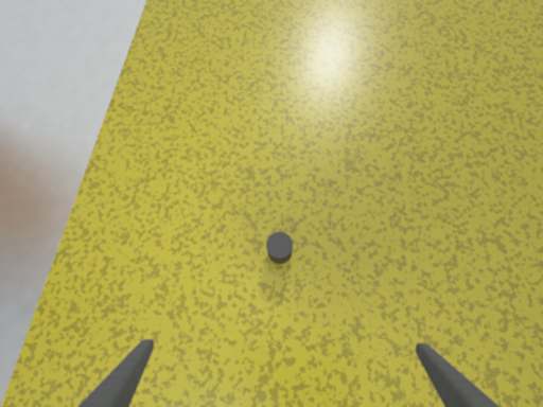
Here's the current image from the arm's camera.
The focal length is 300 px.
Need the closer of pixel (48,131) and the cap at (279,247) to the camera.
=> the cap at (279,247)
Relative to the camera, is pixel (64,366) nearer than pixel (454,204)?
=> yes
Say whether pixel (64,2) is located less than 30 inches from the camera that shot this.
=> no
